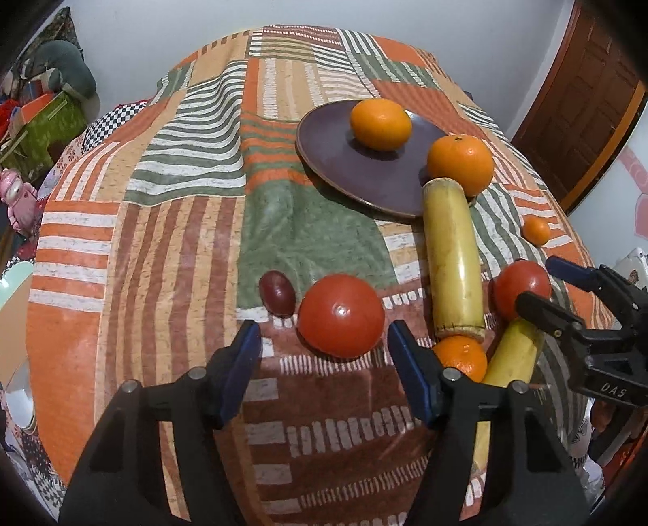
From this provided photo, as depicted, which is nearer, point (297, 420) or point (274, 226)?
point (297, 420)

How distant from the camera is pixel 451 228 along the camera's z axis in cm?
14.2

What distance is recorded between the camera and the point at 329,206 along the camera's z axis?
19.2cm

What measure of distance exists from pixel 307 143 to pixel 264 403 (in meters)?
0.210

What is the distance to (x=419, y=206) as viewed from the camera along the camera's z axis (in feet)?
0.644

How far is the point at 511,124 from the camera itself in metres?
1.471

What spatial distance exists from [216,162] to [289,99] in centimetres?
14.0

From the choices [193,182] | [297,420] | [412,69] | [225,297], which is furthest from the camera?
[412,69]

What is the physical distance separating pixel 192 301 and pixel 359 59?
52.7cm

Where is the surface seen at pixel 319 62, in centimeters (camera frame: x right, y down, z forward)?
(-1.0, -35.1, 33.4)

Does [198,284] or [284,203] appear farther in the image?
[284,203]

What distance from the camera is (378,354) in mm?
134

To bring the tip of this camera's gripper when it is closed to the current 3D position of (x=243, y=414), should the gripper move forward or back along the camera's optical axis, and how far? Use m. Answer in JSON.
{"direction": "back", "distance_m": 0.027}

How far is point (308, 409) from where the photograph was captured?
111 mm

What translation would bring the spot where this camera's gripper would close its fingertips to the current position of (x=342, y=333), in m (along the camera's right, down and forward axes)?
(0.009, -0.001, -0.016)

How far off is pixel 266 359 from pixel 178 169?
0.192 metres

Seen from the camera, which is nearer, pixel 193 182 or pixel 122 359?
pixel 122 359

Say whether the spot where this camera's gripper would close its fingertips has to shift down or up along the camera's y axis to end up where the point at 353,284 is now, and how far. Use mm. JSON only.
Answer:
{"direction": "up", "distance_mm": 23}

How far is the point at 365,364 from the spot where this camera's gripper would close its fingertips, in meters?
0.032

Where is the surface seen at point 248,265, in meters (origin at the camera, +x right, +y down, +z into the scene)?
(-0.050, 0.002, 0.159)

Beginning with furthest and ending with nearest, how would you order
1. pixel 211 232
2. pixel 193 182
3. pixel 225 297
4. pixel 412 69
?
pixel 412 69 → pixel 193 182 → pixel 211 232 → pixel 225 297

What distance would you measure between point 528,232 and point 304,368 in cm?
24.7

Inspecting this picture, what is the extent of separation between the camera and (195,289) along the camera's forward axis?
0.142m

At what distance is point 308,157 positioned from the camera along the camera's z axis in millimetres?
199

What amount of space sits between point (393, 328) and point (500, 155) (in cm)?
36.2

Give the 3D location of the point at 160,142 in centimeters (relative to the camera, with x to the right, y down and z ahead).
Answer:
(-18.1, -13.1, 20.6)

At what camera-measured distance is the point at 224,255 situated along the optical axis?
161 mm
